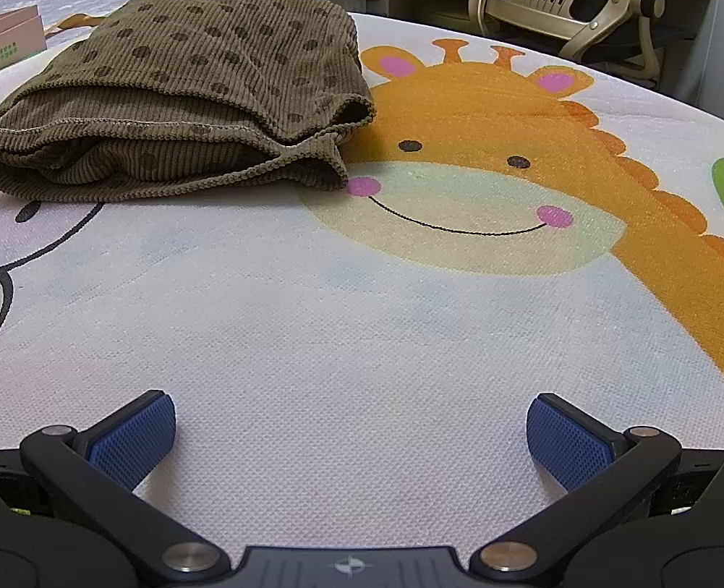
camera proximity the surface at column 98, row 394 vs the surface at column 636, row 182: surface at column 98, row 394
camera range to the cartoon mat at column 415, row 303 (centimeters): 19.2
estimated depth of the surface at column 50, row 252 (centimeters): 21.4
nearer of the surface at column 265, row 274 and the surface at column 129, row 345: surface at column 129, row 345
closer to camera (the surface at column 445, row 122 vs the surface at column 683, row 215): surface at column 683, row 215
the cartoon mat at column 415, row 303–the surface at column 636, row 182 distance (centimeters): 16.0
